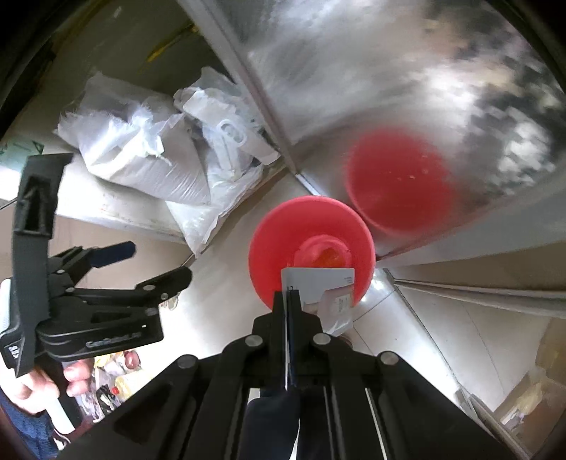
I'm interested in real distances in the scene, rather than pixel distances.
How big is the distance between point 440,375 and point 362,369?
0.690m

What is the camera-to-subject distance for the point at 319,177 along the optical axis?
40.9cm

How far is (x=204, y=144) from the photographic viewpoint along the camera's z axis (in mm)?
500

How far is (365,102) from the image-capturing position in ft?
0.391

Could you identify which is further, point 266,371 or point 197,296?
point 197,296

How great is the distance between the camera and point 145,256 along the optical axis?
49.7 centimetres

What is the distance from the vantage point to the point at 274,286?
0.424 meters

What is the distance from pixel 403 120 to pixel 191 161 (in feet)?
1.527

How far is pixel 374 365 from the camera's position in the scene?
65mm

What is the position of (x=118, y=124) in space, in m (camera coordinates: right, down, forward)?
(-0.276, -0.194, 0.239)

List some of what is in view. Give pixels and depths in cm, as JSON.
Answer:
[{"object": "white printed paper", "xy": [325, 287], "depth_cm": 16.4}]

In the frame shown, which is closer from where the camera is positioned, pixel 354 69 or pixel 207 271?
pixel 354 69

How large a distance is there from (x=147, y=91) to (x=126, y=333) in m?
0.430

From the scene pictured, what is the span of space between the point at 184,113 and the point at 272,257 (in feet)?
1.224

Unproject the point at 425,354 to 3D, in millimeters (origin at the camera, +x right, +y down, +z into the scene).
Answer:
(411, 329, 465)

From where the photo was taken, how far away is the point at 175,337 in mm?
679

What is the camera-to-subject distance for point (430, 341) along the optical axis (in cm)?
46.6
